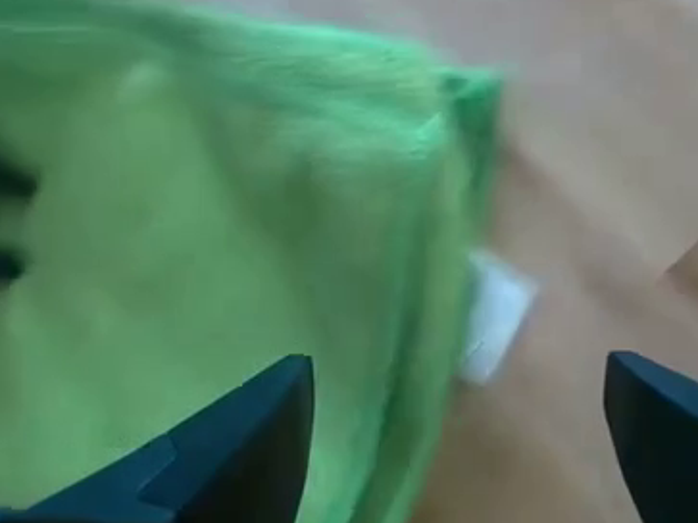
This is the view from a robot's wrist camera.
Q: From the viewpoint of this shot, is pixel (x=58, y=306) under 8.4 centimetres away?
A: No.
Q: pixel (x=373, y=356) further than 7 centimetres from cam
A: Yes.
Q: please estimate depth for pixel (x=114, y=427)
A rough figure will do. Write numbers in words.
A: Nineteen centimetres.
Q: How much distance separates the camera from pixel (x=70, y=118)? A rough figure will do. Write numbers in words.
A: Twenty centimetres.
